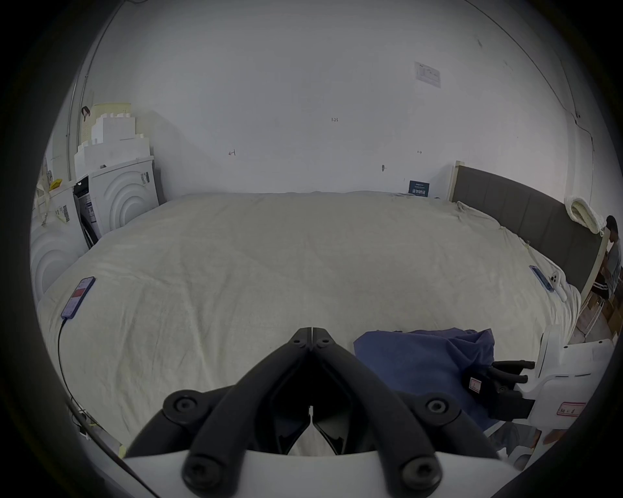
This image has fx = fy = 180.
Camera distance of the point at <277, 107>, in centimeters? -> It's 88.3 centimeters away.
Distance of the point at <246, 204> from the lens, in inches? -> Its depth is about 32.1 inches.
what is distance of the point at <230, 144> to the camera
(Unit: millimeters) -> It's roughly 976 millimeters from the lens.
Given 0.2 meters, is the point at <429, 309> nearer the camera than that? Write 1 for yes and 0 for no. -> 0
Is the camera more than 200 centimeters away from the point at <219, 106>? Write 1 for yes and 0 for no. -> 0
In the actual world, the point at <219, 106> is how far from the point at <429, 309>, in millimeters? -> Looks like 1416 millimeters.
